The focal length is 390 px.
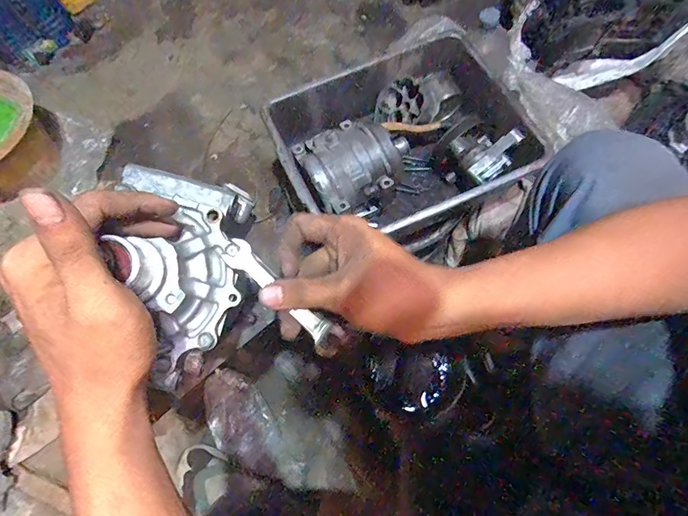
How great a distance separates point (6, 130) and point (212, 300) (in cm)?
87.8

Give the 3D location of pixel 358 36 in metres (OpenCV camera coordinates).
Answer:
(0.043, -0.629, 1.116)

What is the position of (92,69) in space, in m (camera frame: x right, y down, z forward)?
(-0.697, -0.524, 1.092)

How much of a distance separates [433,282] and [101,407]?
0.668 ft

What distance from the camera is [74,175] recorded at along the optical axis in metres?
0.885

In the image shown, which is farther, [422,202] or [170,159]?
[170,159]

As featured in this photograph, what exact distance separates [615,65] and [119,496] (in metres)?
1.167

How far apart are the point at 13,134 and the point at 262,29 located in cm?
62.8

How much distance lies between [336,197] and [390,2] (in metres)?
0.839

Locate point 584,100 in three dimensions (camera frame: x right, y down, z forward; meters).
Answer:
(0.547, -0.358, 0.895)

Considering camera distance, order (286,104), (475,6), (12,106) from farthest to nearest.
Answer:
(475,6) > (12,106) > (286,104)

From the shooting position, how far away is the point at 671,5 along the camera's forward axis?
0.870 meters

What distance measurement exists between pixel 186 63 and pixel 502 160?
0.844m

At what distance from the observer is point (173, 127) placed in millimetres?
969

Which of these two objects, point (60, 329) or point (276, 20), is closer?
point (60, 329)

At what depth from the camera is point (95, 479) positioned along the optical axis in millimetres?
195

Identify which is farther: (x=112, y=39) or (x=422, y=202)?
(x=112, y=39)

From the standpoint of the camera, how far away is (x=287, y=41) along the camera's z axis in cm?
104.5

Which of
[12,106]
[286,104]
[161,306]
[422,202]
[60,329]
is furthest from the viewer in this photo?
[12,106]

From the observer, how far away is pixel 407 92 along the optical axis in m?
0.717

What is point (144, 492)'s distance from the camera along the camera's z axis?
202 millimetres

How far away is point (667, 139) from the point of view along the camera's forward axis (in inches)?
36.16

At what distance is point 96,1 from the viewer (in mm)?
1106
